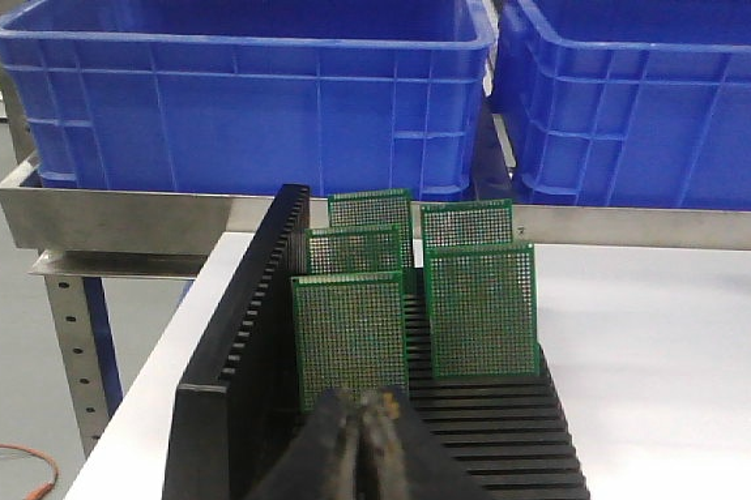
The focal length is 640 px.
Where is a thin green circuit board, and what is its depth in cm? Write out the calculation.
Location: (349, 320)
Edges: (297, 344), (405, 337)
Apparent span = √((405 - 297)² + (344 - 337)²) = 108 px
Physical span ≈ 5.6 cm
Distance from the camera = focal length × physical span / apparent span = 640 × 5.6 / 108 = 33.2 cm
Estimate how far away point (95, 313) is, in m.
0.770
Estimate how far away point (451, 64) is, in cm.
49.3
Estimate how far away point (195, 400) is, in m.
0.242
